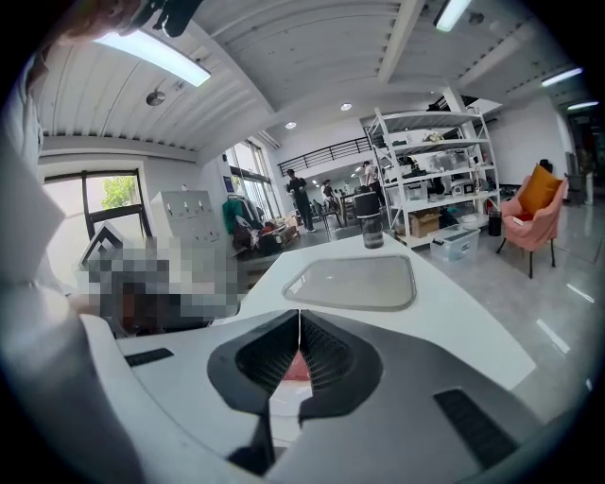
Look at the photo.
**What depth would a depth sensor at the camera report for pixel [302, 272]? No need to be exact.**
about 21 in

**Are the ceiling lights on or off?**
The ceiling lights are on.

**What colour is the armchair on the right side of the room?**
Pink

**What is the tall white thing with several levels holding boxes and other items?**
It is a set of storage shelves.

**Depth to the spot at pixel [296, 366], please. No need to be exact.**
about 7 in

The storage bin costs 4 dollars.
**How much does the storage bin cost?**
4 dollars

